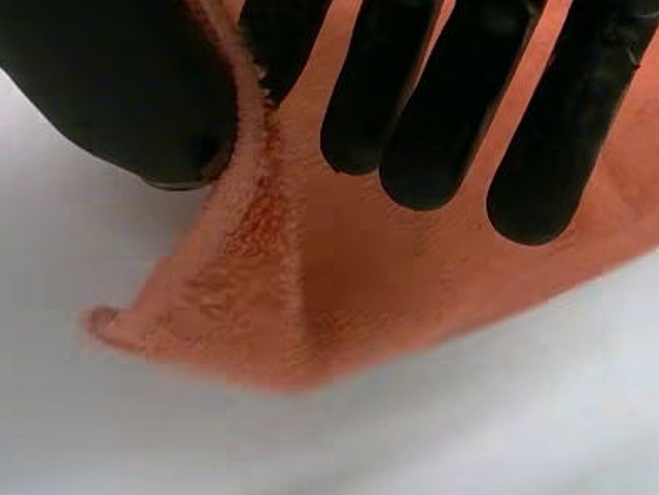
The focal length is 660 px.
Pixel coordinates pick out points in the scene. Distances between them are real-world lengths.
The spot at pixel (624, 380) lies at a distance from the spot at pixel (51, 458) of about twenty centimetres.
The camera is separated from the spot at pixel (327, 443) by twenty-two centimetres.
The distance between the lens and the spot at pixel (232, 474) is twenty-one centimetres.
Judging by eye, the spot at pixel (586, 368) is twenty-five centimetres from the camera.
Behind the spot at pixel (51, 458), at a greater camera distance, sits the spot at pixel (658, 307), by seven centimetres.
